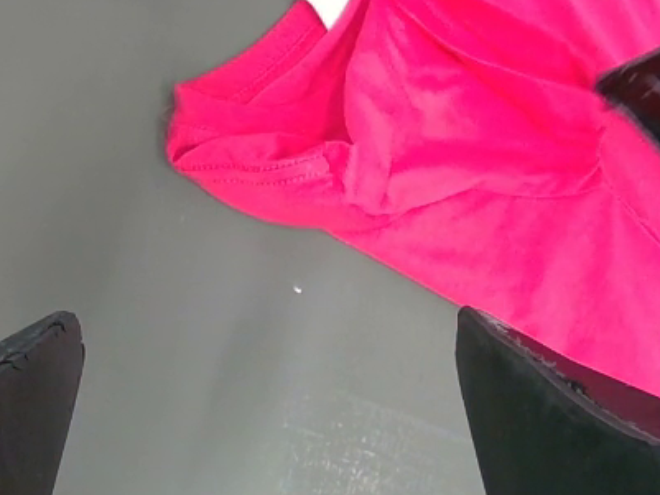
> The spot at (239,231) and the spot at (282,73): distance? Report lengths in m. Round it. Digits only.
0.09
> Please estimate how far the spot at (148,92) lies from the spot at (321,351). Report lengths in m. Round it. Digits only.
0.16
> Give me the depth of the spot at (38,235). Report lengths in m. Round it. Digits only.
0.29
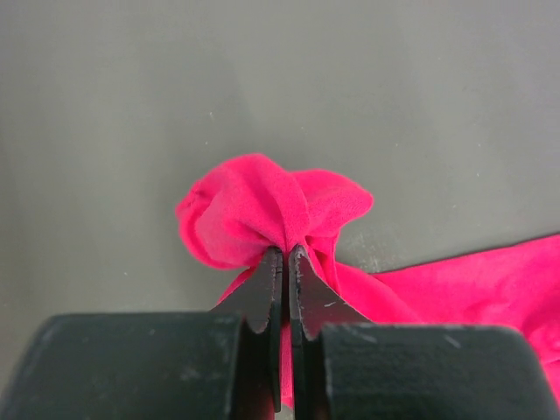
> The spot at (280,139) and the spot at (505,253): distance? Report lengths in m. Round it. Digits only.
0.22
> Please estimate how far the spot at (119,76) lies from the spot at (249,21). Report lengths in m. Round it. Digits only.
0.12
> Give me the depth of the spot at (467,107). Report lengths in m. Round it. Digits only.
0.31
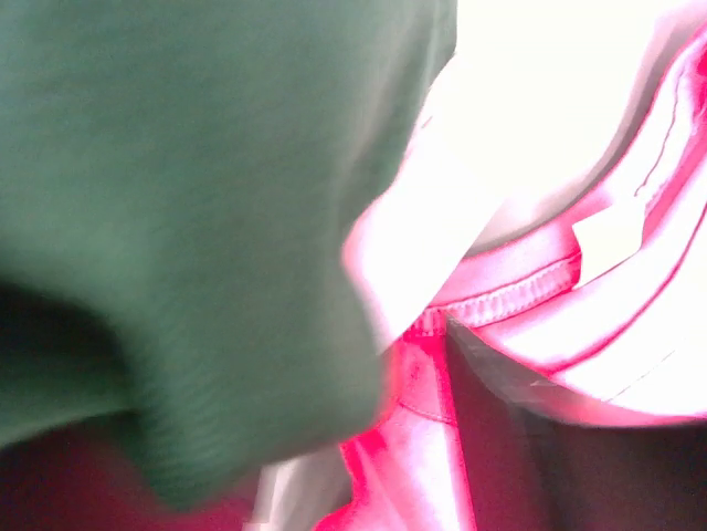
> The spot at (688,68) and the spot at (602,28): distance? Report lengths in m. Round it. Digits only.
0.04
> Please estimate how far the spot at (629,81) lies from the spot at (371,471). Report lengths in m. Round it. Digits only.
0.18
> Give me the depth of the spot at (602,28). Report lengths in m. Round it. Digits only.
0.17
